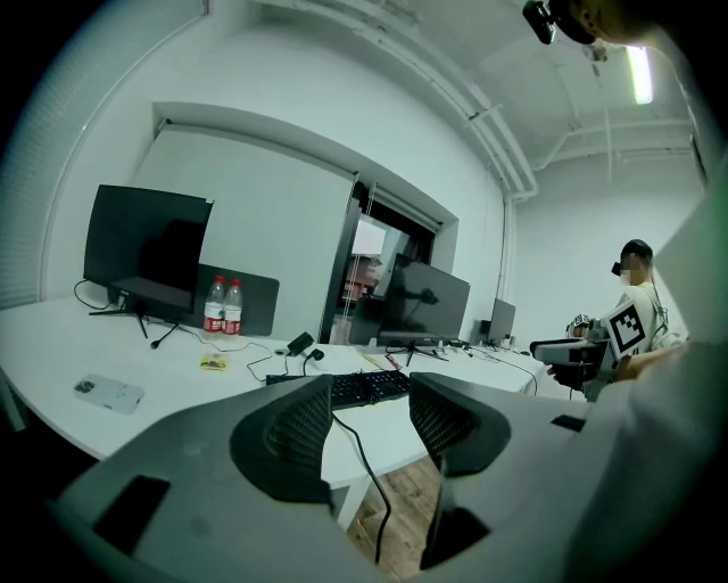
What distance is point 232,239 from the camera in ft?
2.212

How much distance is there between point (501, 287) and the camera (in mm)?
1721

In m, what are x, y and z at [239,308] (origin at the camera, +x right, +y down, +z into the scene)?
(-0.439, 0.059, 0.515)

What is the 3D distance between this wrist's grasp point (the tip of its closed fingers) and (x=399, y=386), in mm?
440

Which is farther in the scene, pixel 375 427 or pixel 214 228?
pixel 214 228

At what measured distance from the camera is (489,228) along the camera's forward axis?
1529 millimetres

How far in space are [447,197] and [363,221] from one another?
0.673 m

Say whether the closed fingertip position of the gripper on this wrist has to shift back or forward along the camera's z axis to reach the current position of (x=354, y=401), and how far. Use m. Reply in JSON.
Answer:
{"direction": "forward", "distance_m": 0.252}

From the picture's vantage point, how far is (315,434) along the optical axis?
0.236 feet

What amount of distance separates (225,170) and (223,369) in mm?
899

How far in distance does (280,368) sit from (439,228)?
148.0cm

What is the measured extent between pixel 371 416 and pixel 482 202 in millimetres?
1992

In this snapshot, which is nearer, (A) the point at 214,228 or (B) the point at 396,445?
(B) the point at 396,445

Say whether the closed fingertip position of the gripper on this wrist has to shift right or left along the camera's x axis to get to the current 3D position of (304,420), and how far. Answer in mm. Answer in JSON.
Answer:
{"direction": "left", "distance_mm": 36}

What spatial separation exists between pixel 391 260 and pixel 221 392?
1.267m

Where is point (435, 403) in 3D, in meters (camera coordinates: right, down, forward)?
(0.033, 0.054, 0.070)

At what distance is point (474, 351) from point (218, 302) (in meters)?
1.547

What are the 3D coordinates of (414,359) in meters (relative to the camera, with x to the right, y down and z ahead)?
(0.236, 0.334, 0.788)

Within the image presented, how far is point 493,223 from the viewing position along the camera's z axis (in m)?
1.572

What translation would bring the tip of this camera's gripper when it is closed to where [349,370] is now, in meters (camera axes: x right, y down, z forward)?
(-0.064, 0.220, 0.445)

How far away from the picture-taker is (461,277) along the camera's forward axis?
1.268m

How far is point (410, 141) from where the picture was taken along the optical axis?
0.936 metres

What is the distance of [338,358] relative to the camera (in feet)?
2.089

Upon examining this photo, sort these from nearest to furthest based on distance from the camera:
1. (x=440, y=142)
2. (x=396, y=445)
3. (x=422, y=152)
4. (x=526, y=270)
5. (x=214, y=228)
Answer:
(x=396, y=445) → (x=214, y=228) → (x=422, y=152) → (x=440, y=142) → (x=526, y=270)

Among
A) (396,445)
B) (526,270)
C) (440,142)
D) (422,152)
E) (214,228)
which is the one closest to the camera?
(396,445)

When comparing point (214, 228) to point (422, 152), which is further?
point (422, 152)

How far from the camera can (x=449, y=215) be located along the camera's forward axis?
120.3 cm
